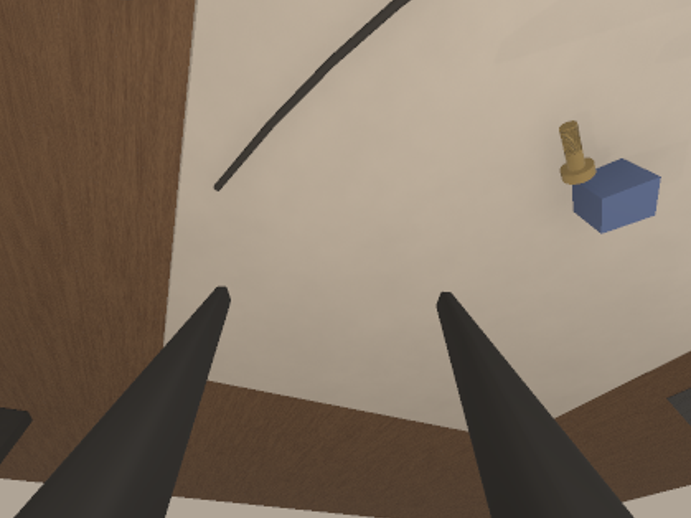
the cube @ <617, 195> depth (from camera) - 20.9cm
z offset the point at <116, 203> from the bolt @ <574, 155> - 75.9cm
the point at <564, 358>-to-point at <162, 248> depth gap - 70.0cm
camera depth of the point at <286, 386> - 42.1cm
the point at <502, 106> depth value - 20.1cm
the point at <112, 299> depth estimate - 125.5cm
